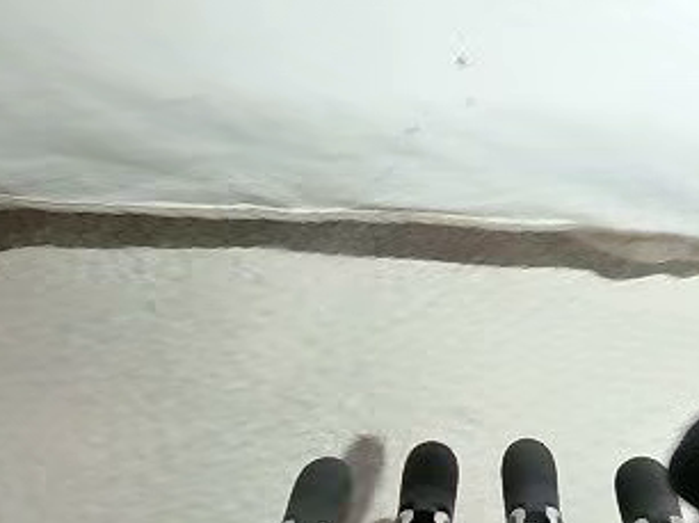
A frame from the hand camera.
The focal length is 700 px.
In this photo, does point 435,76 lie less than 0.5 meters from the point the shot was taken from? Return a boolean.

True

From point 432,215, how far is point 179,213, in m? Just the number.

0.11

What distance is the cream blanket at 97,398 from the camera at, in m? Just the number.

0.34

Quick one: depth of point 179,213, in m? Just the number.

0.33

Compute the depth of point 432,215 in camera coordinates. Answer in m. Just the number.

0.33

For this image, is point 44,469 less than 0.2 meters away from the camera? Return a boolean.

False

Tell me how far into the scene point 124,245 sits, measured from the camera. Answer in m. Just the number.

0.34

